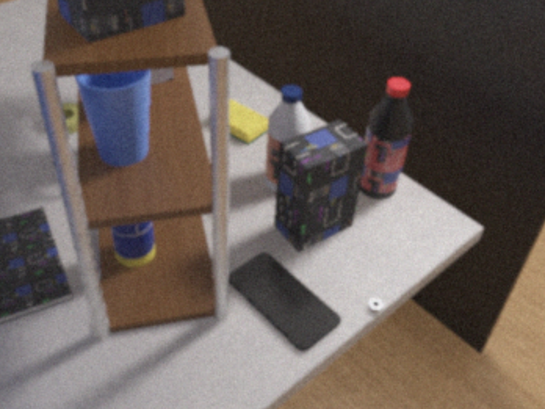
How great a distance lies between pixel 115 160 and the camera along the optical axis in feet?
2.357

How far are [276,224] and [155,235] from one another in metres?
0.179

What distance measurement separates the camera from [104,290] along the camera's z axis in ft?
2.738

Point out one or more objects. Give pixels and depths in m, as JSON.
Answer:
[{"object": "bottle", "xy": [387, 141], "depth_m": 0.920}, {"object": "book", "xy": [11, 268], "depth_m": 0.854}, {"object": "phone", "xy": [284, 301], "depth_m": 0.841}]

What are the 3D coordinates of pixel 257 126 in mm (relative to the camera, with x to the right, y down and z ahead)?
(-26, -137, 1084)

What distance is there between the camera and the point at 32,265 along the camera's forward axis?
859 millimetres

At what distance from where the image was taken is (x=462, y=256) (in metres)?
1.412

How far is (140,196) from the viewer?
2.268 ft

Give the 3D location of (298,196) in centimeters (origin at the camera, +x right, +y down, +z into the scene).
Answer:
(3.5, -1.1, 84.9)

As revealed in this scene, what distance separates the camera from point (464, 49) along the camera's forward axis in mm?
1155

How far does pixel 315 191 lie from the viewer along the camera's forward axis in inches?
33.18

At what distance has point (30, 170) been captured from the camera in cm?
101.4
